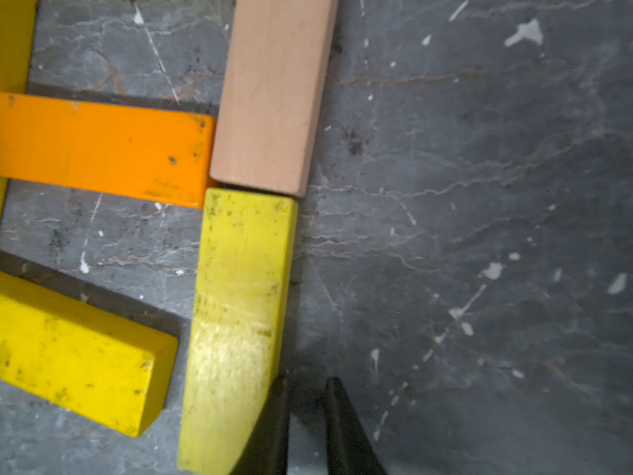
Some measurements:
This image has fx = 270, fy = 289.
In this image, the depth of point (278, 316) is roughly 84 millimeters.
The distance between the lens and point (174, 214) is 101 millimeters.
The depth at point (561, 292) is 90 millimeters.
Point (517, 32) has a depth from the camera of 89 millimeters.
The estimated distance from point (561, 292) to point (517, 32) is 81 millimeters.
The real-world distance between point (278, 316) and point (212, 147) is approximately 56 millimeters.
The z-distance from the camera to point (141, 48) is 101 millimeters.
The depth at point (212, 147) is 88 millimeters.
